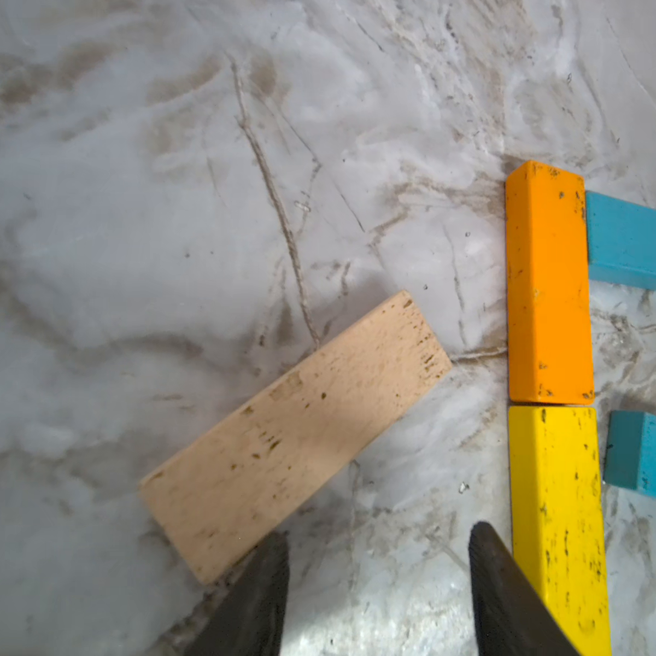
Determine the physical width of the pale wood plank at x=296, y=437.
(1) 6.8 cm
(2) 4.5 cm
(3) 2.9 cm
Answer: (3) 2.9 cm
Which of these two is further from the camera: the teal plank at x=654, y=244, the yellow plank at x=557, y=511?
(1) the teal plank
(2) the yellow plank
Answer: (1) the teal plank
I need to know which of the orange plank at x=549, y=283 and the pale wood plank at x=296, y=437 is farther from the camera.
(1) the pale wood plank
(2) the orange plank
Answer: (2) the orange plank
